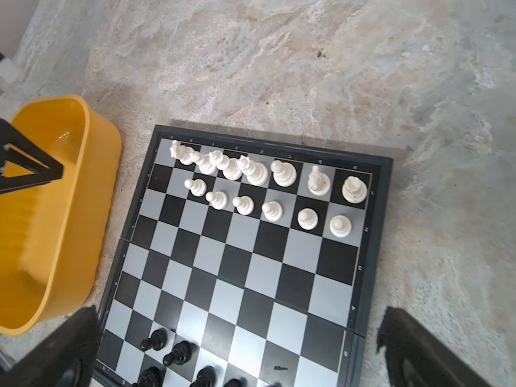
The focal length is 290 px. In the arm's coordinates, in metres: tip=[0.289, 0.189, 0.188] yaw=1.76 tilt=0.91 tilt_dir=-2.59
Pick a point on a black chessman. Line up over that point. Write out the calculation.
Black chessman: pixel (205, 379)
Going straight down, the gripper lands at: (317, 295)
Error right in the image ≈ -0.096 m
Error up in the image ≈ -0.061 m
Image right, in the arm's axes = (cos(yaw), sin(yaw)) = (cos(1.76), sin(1.76)) = (-0.188, 0.982)
Image up, in the arm's axes = (-sin(yaw), cos(yaw)) = (-0.982, -0.188)
Move = error right * image right + error up * image up = -0.096 * (-0.188, 0.982) + (-0.061) * (-0.982, -0.188) = (0.078, -0.083) m
Goal = tip + move = (0.289, 0.189) + (0.078, -0.083) = (0.367, 0.106) m
Distance to move = sqrt(0.078^2 + (-0.083)^2) = 0.114 m
Already lined up (within 0.02 m)? 0.114 >= 0.02, so no
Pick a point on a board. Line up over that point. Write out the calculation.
Board: pixel (249, 287)
Going straight down, the gripper lands at: (317, 295)
Error right in the image ≈ -0.057 m
Error up in the image ≈ 0.005 m
Image right, in the arm's axes = (cos(yaw), sin(yaw)) = (cos(1.76), sin(1.76)) = (-0.188, 0.982)
Image up, in the arm's axes = (-sin(yaw), cos(yaw)) = (-0.982, -0.188)
Move = error right * image right + error up * image up = -0.057 * (-0.188, 0.982) + 0.005 * (-0.982, -0.188) = (0.006, -0.057) m
Goal = tip + move = (0.289, 0.189) + (0.006, -0.057) = (0.295, 0.132) m
Distance to move = sqrt(0.006^2 + (-0.057)^2) = 0.057 m
Already lined up (within 0.02 m)? 0.057 >= 0.02, so no
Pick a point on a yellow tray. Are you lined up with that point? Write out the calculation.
Yellow tray: pixel (32, 258)
Going straight down, the gripper lands at: (317, 295)
Error right in the image ≈ -0.377 m
Error up in the image ≈ 0.036 m
Image right, in the arm's axes = (cos(yaw), sin(yaw)) = (cos(1.76), sin(1.76)) = (-0.188, 0.982)
Image up, in the arm's axes = (-sin(yaw), cos(yaw)) = (-0.982, -0.188)
Move = error right * image right + error up * image up = -0.377 * (-0.188, 0.982) + 0.036 * (-0.982, -0.188) = (0.036, -0.377) m
Goal = tip + move = (0.289, 0.189) + (0.036, -0.377) = (0.325, -0.188) m
Distance to move = sqrt(0.036^2 + (-0.377)^2) = 0.379 m
Lined up (within 0.02 m)? 0.379 >= 0.02, so no
